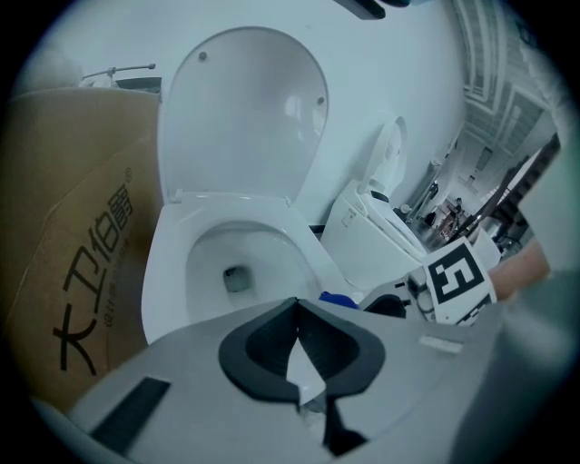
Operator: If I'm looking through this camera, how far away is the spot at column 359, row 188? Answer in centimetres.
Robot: Approx. 72.1 cm.
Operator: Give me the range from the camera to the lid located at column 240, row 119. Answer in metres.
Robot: Approx. 0.234 m.
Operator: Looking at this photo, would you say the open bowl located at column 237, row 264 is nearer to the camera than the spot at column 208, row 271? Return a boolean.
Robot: False
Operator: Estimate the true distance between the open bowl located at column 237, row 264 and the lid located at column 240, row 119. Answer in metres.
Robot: Approx. 0.414 m.
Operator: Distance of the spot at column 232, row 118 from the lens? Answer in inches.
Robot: Approx. 8.9 in.
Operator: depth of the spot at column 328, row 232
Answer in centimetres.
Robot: Approx. 97.0 cm.
